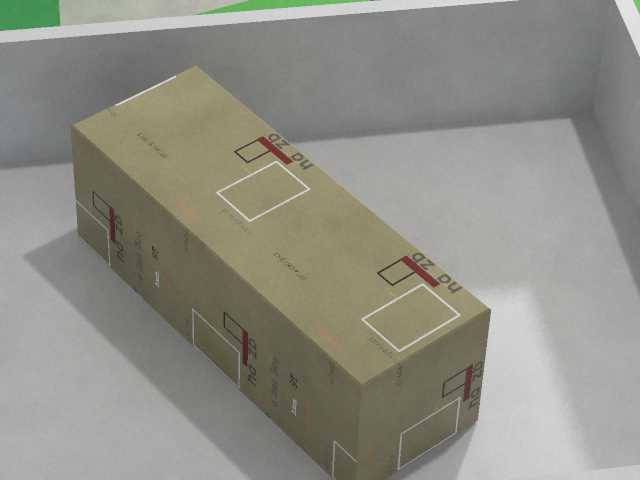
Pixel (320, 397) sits 33.4 inches from the camera.
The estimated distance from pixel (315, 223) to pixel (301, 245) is 0.6 inches.
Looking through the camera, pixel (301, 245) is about 34.4 inches away.
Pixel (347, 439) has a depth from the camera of 33.3 inches.
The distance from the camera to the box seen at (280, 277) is 33.8 inches.
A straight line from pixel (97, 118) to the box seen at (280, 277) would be 5.0 inches long.
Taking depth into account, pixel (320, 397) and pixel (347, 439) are 0.8 inches apart.
